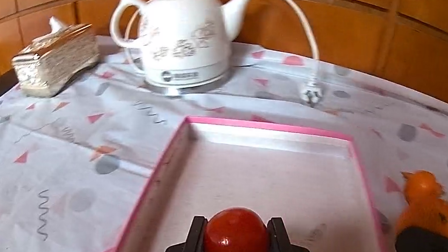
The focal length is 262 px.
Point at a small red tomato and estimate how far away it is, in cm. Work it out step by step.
Pixel: (236, 237)
Endpoints: (204, 239), (269, 239)
Apparent span = 269 - 204 = 65 px
Physical span ≈ 2.7 cm
Depth = focal length * physical span / apparent span = 262 * 2.7 / 65 = 10.9 cm
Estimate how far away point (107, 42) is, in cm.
55.7
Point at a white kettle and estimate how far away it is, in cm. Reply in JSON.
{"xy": [189, 37], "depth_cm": 33.3}
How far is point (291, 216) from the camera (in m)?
0.22
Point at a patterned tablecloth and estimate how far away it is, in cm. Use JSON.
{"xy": [26, 165], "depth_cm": 25.7}
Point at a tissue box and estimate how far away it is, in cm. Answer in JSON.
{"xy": [55, 60], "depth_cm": 37.9}
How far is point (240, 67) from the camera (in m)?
0.47
